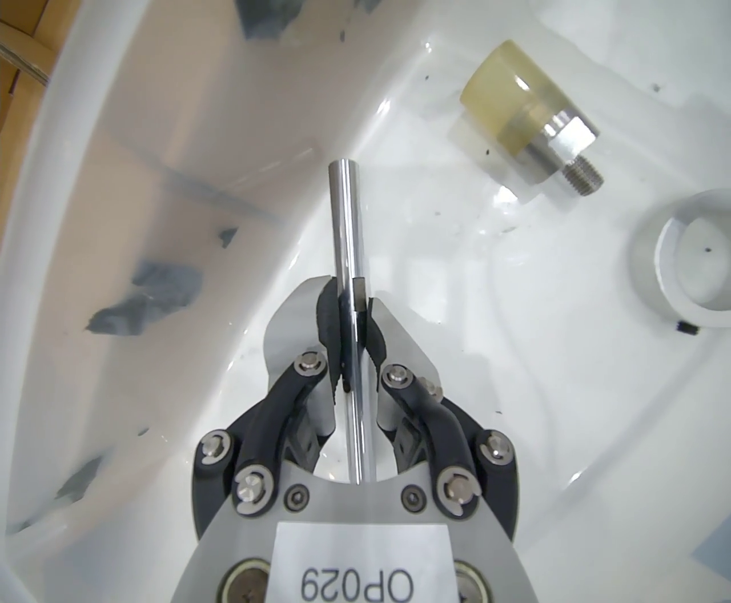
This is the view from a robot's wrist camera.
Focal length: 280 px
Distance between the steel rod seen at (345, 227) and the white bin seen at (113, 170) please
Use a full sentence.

In the real scene, the steel rod seen at (345, 227) and the white bin seen at (113, 170) are separated by 3.2 inches, point to point.

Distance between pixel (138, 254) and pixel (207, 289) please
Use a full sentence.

In the real scene, pixel (138, 254) and pixel (207, 289) are separated by 1.4 inches, point to point.

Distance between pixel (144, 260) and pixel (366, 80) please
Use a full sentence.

In the real scene, pixel (144, 260) and pixel (366, 80) are separated by 4.7 inches, point to point.

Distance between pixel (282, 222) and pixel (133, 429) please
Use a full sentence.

In the real scene, pixel (282, 222) and pixel (133, 429) are separated by 4.8 inches, point to point.

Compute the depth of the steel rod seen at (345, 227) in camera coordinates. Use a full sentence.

Measured from the camera, the steel rod seen at (345, 227) is 4.8 inches away.

